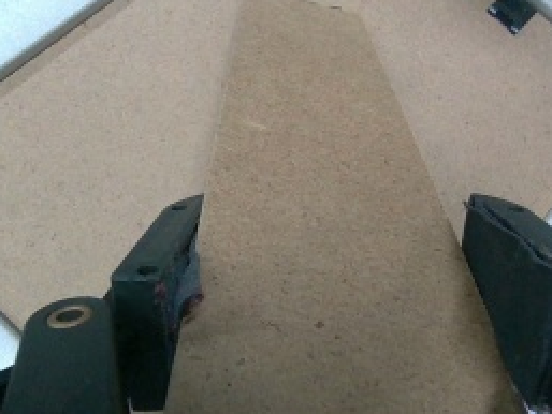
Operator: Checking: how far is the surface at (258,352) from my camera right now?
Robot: 2.8 in
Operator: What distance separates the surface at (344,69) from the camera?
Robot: 5.6 in
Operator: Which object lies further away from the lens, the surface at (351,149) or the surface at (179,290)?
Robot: the surface at (351,149)
